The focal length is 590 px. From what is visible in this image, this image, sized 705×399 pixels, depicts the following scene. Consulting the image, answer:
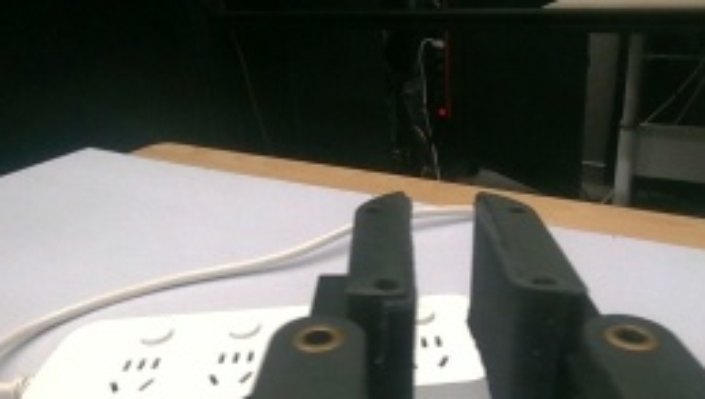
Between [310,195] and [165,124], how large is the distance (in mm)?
1012

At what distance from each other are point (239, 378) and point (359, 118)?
154.7 cm

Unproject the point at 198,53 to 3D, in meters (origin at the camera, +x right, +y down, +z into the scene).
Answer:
(-0.381, -0.362, 1.486)

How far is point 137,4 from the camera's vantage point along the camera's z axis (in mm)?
1328

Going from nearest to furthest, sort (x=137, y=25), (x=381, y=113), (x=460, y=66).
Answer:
(x=137, y=25)
(x=381, y=113)
(x=460, y=66)

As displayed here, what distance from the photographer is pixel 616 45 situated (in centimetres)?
182.1

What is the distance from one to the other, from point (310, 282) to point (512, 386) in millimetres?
314

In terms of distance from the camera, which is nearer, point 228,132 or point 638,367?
point 638,367

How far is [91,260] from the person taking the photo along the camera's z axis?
1.429ft

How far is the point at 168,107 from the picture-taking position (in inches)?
56.66

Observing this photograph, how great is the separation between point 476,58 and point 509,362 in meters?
2.26

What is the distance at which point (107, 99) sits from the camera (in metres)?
1.28

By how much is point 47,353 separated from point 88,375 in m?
0.09

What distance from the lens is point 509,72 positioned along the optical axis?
209.2 cm

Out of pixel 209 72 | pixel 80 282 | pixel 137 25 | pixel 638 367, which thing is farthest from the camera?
pixel 209 72

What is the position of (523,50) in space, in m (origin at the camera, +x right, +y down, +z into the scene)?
(0.584, -0.508, 2.008)

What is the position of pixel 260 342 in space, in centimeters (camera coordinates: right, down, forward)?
(-4.2, 6.7, 27.7)

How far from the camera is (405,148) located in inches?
80.87

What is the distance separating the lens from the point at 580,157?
1.91m

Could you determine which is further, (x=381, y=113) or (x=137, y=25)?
(x=381, y=113)

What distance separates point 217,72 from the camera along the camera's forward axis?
155.4 centimetres

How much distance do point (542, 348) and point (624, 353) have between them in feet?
0.04

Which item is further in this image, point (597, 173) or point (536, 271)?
point (597, 173)
